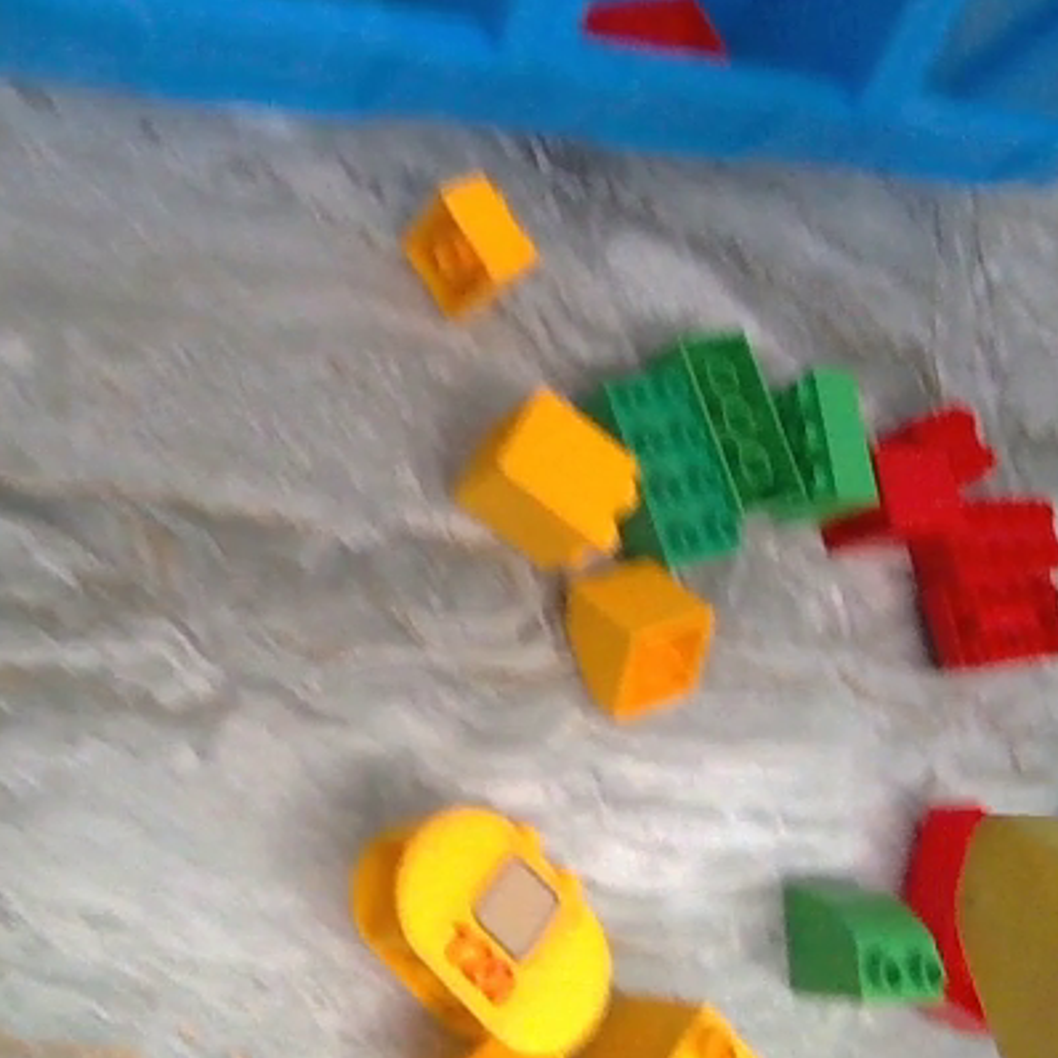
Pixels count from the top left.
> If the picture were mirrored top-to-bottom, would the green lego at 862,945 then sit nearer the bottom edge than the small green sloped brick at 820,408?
no
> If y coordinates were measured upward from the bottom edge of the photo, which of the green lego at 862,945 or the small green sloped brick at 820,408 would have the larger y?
the small green sloped brick
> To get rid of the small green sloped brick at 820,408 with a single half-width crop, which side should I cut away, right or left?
right
